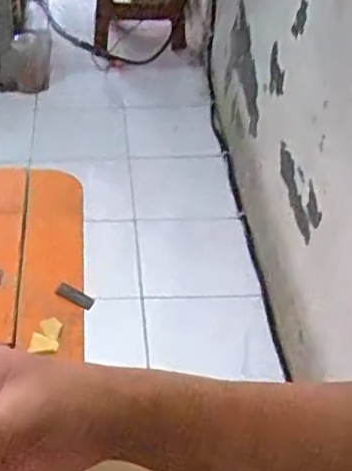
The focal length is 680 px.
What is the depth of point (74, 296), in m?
0.523
